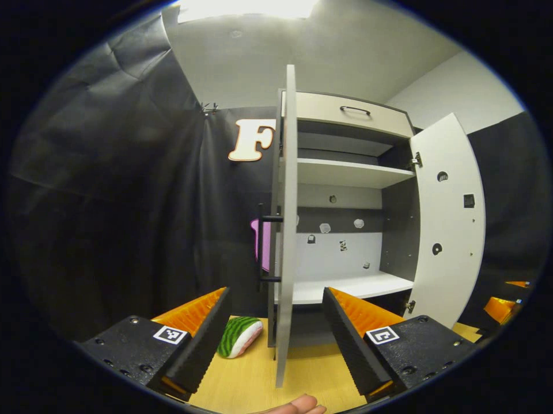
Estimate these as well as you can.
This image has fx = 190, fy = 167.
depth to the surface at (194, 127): 818 mm
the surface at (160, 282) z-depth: 561 mm
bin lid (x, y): not in view
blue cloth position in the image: not in this picture
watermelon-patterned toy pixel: (233, 337)
